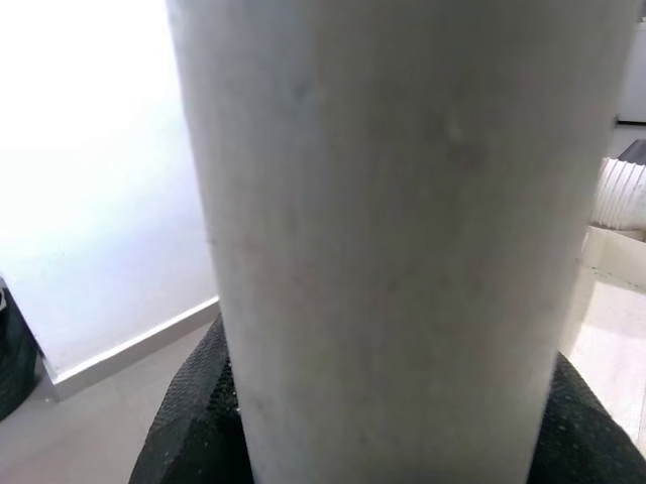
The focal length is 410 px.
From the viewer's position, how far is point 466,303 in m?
0.053

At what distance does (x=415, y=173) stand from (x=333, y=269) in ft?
0.050

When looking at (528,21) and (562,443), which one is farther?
(562,443)

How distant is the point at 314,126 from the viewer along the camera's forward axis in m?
0.044

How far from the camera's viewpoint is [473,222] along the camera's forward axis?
0.158 ft

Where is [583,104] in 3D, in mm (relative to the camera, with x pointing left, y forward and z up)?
(-30, 46, 15)

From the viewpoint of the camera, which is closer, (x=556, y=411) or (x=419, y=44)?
(x=419, y=44)

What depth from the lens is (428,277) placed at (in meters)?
0.051

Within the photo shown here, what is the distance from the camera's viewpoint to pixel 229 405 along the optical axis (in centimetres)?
6.4

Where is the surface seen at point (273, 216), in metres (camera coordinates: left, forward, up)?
(0.006, 0.050, 0.003)

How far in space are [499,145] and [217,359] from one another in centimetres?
5.4

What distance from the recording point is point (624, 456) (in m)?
0.059

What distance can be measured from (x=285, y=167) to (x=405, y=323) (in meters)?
0.025

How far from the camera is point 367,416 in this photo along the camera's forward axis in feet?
0.198

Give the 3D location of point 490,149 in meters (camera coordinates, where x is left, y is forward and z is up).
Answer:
(-0.018, 0.045, 0.010)

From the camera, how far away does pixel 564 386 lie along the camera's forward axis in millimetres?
66

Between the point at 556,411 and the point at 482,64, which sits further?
the point at 556,411

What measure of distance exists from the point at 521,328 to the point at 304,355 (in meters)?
0.030

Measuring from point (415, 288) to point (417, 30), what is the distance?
2.9 cm

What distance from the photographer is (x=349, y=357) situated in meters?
0.056
